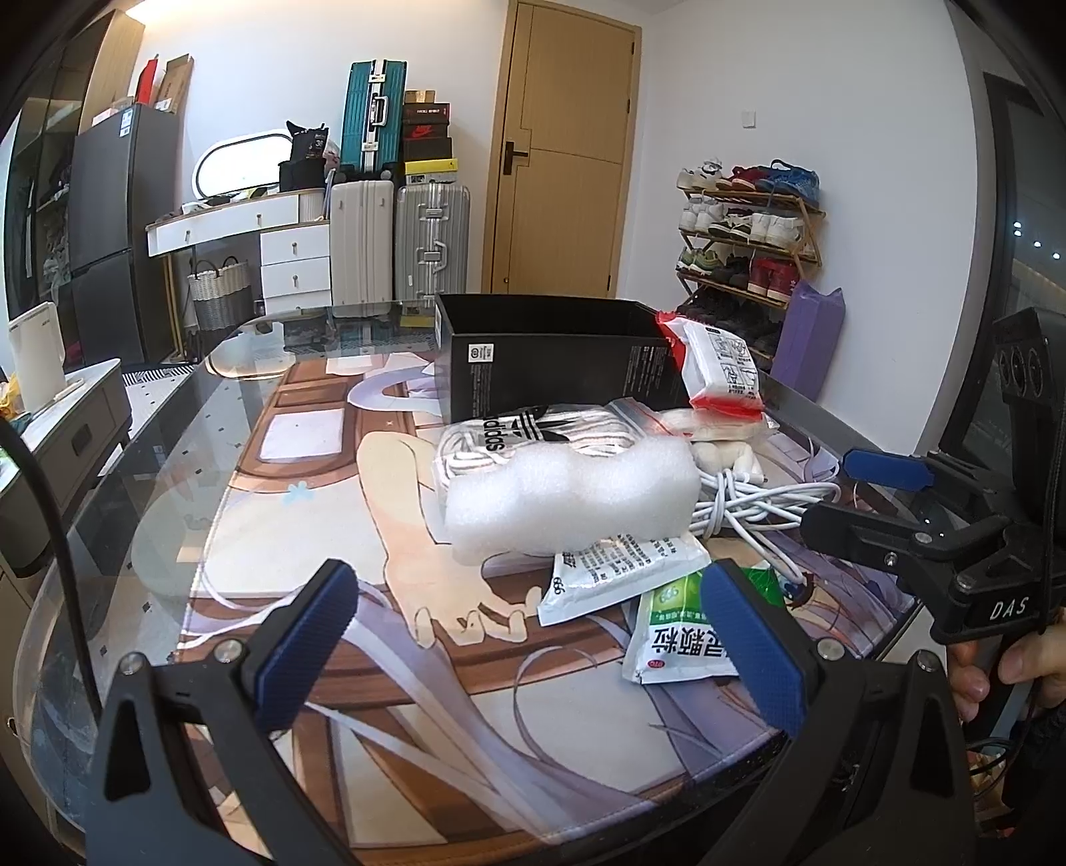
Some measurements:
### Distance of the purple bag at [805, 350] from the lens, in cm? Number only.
119.2

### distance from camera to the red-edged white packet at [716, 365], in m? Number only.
0.202

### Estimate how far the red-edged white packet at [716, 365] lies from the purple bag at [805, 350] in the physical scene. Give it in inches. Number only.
53.4

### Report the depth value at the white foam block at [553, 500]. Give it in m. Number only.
0.134

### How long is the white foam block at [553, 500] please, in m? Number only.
0.090

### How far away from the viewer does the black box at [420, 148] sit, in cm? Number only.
152.8

